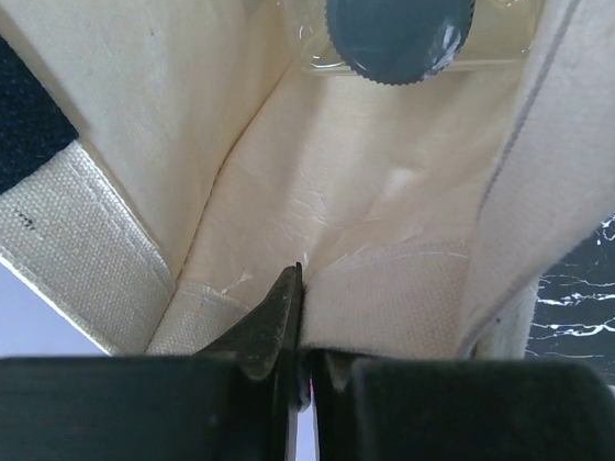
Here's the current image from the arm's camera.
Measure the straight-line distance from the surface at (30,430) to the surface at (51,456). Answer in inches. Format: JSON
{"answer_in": 0.1}
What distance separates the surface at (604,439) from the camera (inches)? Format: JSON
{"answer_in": 1.2}
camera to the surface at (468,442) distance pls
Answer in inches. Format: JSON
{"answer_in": 1.2}
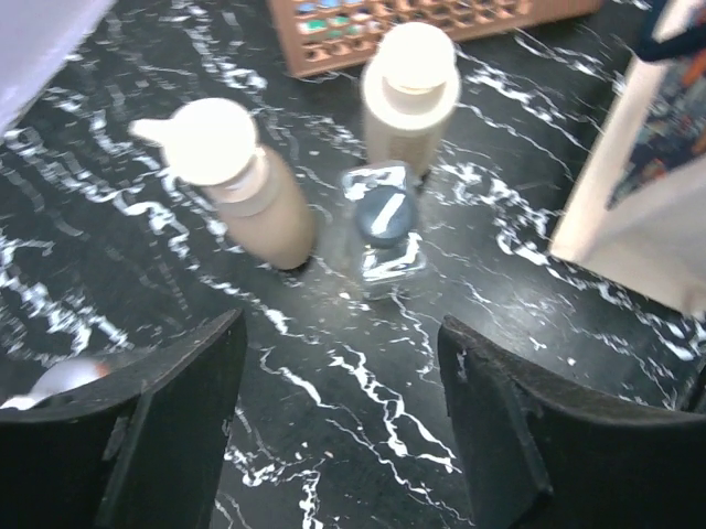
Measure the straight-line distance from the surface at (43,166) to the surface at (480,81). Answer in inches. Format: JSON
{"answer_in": 18.2}
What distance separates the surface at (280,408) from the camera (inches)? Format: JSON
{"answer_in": 16.0}
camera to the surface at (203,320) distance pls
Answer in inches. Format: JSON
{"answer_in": 16.5}
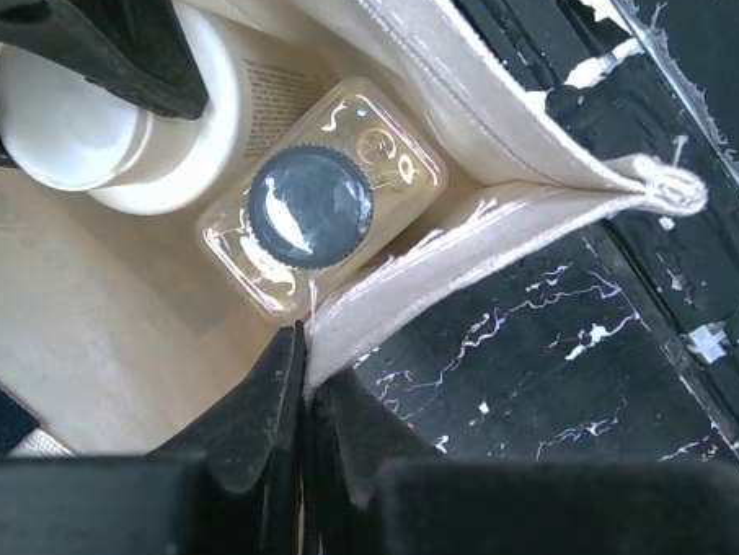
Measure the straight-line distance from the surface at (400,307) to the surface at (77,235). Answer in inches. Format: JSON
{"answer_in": 5.5}
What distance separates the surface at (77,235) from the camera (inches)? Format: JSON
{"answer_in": 8.1}
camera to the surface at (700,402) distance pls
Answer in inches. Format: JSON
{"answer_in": 14.3}
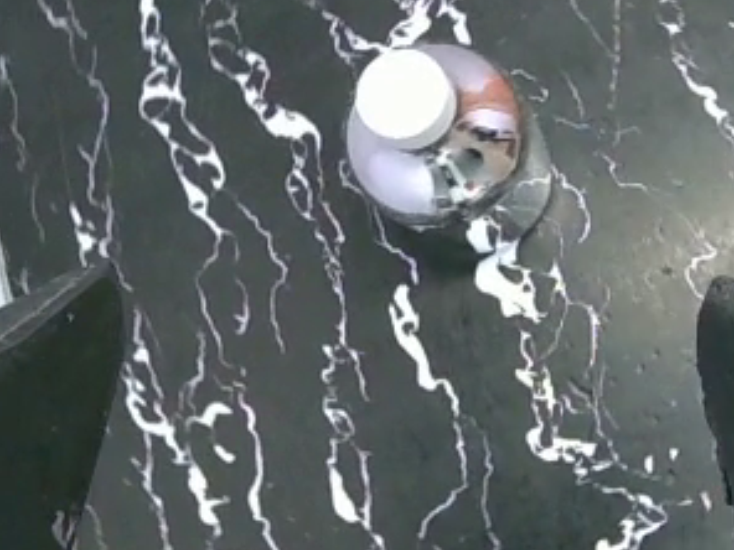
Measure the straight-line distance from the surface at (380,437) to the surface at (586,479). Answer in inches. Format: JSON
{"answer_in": 3.9}
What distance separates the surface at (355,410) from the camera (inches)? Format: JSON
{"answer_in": 19.1}
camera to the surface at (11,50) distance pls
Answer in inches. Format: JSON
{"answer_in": 22.0}
